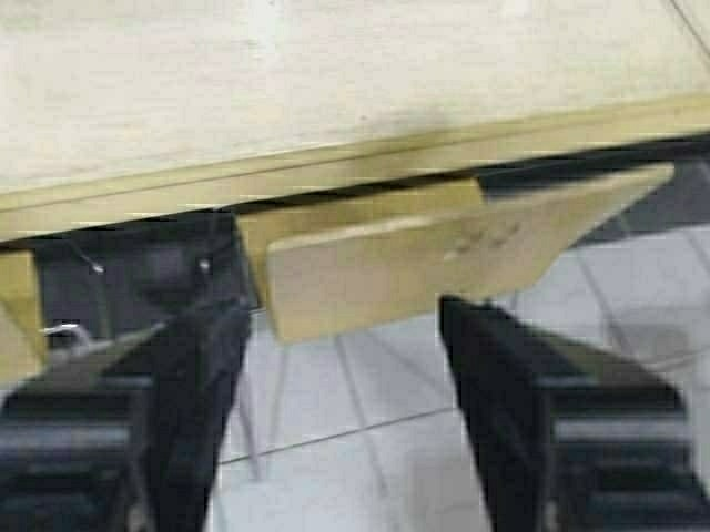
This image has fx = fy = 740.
i need the depth for the surface at (379,75)
A: 0.470 m
B: 0.721 m
C: 1.106 m
Answer: B
Where along the depth axis is the surface at (102,214), counting from the camera?
A: 0.164 m
B: 0.643 m
C: 0.325 m
D: 0.083 m
Answer: B
I'd like to know which is nearer the camera: the surface at (659,267) or the surface at (508,152).
A: the surface at (659,267)
B: the surface at (508,152)
Answer: B
I want to know how far the surface at (692,212) is from the camera.
A: 1.529 m
B: 0.884 m
Answer: A
Pick the nearer of the surface at (516,39) and the surface at (277,408).
A: the surface at (277,408)
B: the surface at (516,39)
Answer: B
How much is the distance from the surface at (102,214) to the surface at (516,39)?
A: 0.982 m
B: 0.454 m
Answer: B
